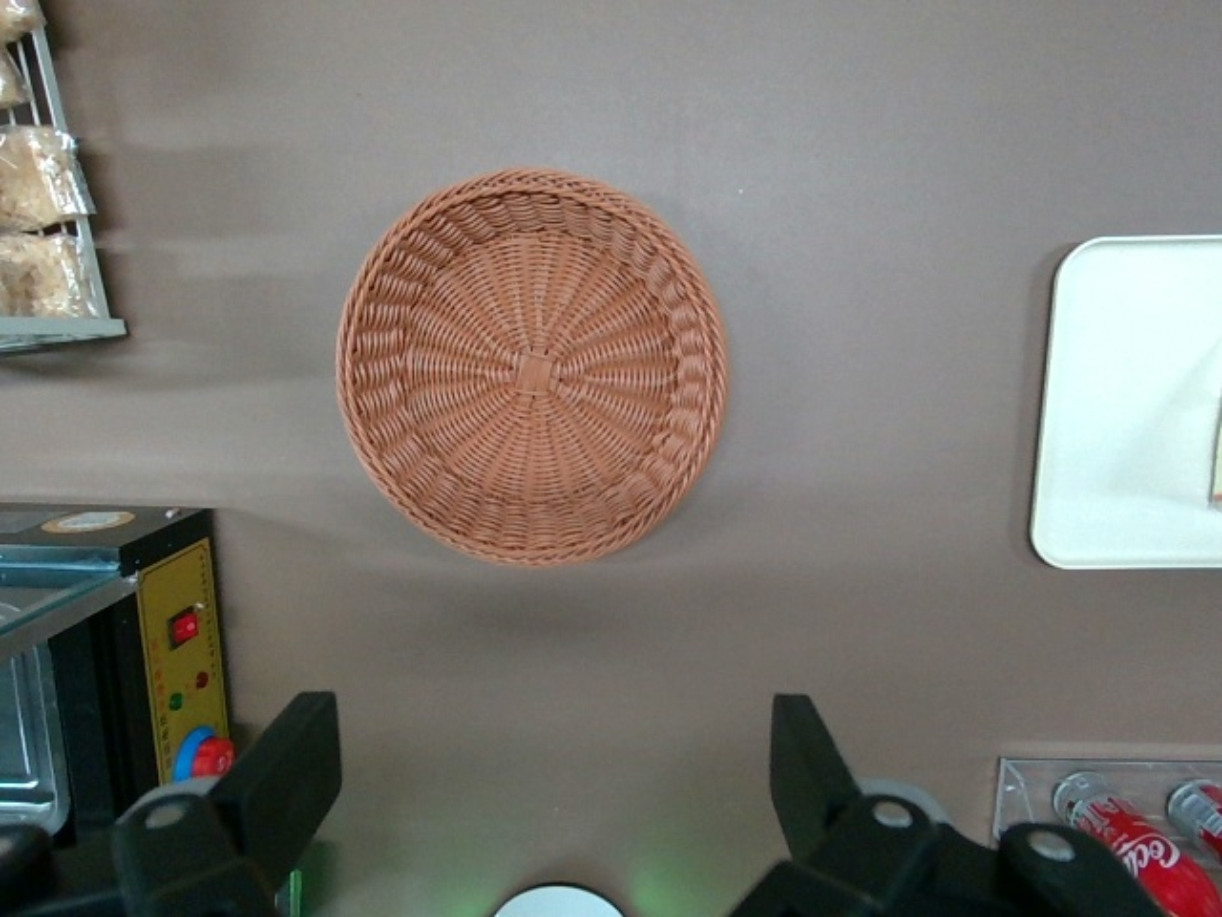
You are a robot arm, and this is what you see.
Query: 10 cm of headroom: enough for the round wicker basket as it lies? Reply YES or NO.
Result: YES
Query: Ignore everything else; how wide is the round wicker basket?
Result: I'd estimate 28.8 cm.
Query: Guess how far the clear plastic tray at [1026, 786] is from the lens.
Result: Somewhere near 65.5 cm.
